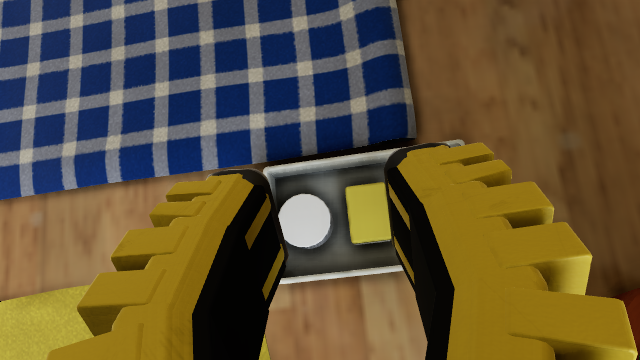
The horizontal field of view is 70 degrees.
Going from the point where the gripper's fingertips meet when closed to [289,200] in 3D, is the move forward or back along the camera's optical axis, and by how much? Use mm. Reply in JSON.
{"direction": "forward", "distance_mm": 153}

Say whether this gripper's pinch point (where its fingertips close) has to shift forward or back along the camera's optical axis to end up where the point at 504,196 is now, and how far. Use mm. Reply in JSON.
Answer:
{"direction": "back", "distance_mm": 29}

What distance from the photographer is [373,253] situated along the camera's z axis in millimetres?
274

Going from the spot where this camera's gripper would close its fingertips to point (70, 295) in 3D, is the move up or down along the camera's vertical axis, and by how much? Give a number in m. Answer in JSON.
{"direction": "down", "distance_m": 0.063}

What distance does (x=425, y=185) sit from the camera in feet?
0.325

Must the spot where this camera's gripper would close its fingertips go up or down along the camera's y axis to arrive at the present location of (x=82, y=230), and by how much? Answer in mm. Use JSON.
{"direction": "down", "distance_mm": 21}

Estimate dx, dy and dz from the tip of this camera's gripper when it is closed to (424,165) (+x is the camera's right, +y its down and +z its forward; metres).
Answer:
(0.021, -0.016, -0.013)

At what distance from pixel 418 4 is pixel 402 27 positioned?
20 mm

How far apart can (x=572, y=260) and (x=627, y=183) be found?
23.5 cm

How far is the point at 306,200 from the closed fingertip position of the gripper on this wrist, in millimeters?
152

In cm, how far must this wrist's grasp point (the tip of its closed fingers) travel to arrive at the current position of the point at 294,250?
16.7

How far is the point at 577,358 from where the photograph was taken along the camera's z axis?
62 millimetres

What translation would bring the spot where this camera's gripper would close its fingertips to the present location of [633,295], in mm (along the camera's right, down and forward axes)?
(139, 40, 89)

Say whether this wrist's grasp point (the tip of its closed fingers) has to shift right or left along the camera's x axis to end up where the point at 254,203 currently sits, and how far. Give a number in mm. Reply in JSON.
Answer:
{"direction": "left", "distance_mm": 19}

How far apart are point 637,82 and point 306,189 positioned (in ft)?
0.694

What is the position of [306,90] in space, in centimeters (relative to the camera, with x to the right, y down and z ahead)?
(-0.9, -5.9, 30.1)

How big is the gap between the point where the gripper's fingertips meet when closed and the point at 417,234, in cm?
3.2

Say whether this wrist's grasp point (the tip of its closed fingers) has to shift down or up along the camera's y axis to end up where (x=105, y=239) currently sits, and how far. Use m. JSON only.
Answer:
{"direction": "down", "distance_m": 0.027}

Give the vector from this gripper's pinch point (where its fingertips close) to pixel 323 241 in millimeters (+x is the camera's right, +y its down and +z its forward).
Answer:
(-1, 24, 153)

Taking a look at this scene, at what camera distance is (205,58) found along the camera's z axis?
0.318 meters
